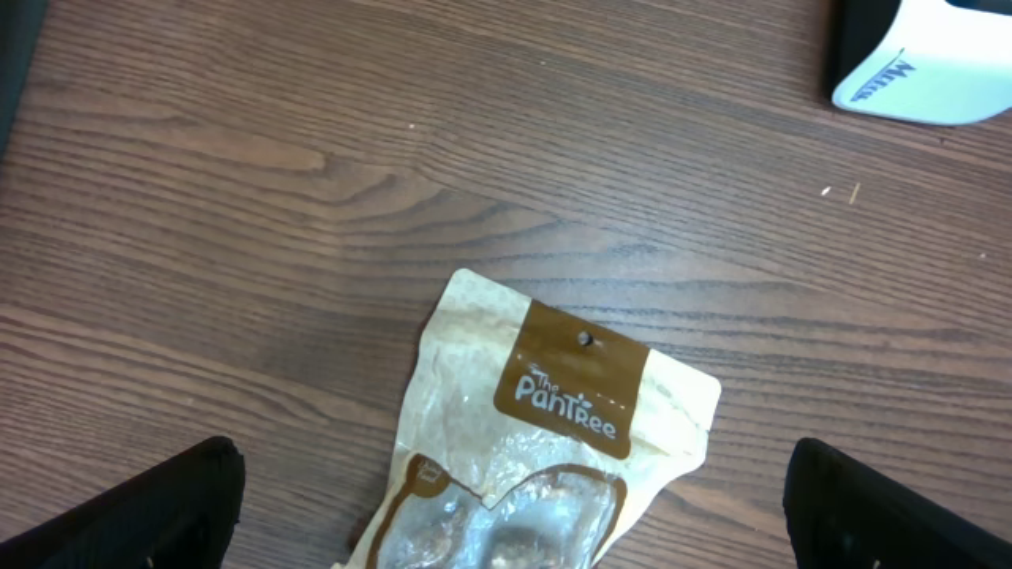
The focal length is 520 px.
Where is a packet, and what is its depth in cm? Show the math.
Pixel: (557, 418)
Opposite edges: (401, 417), (649, 502)
Apparent size = √((649 - 401)² + (502 - 417)²) = 262 px
Actual size ≈ 13.9 cm
Distance = focal length × actual size / apparent size = 520 × 13.9 / 262 = 27.6 cm
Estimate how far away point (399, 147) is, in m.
0.286
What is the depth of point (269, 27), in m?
0.289
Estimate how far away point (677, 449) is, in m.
0.272
